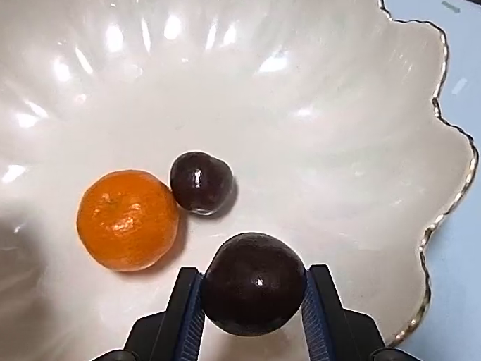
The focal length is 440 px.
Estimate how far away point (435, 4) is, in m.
0.275
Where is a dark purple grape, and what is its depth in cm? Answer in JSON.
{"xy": [251, 292], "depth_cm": 10.7}
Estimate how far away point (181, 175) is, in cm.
19.4
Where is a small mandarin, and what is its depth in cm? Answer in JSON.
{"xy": [126, 216], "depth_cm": 17.5}
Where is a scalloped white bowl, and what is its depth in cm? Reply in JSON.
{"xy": [239, 50], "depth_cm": 25.8}
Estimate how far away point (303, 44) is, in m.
0.238
